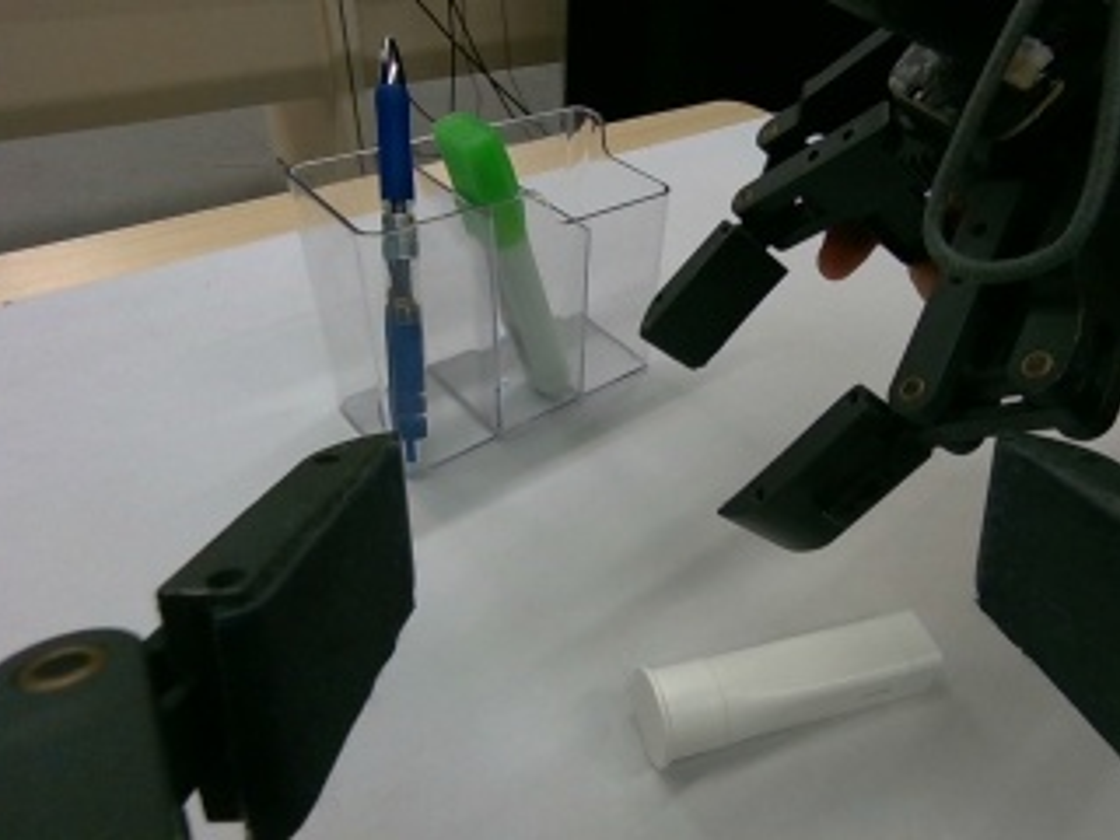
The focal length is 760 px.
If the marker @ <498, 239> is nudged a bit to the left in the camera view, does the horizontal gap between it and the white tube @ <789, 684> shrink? no
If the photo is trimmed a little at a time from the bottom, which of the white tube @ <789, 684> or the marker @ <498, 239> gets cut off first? the white tube
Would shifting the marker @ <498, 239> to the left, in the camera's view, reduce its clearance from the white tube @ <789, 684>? no
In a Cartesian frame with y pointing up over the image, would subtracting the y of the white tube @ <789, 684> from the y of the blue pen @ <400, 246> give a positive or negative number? positive
